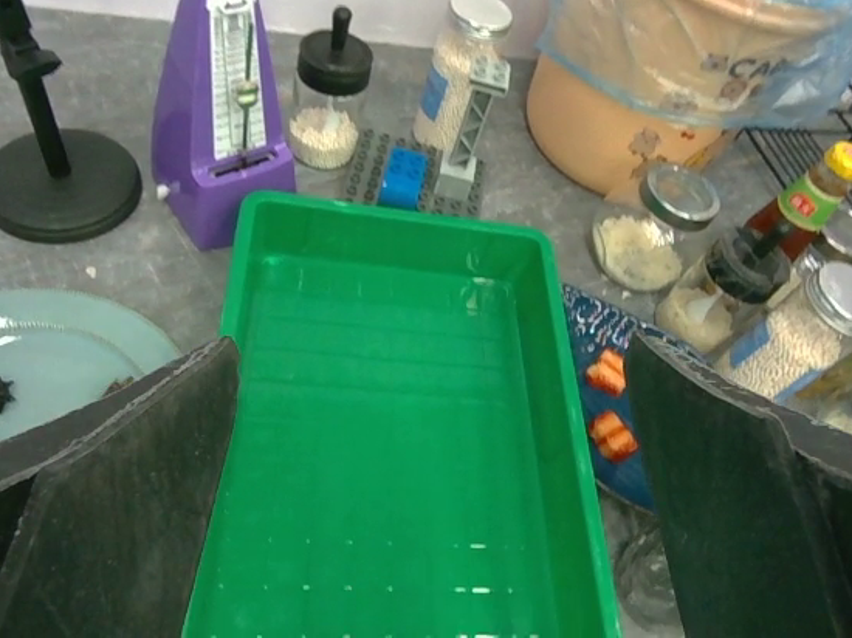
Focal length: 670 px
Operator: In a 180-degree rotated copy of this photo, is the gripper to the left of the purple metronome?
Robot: Yes
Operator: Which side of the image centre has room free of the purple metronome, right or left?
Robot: Right
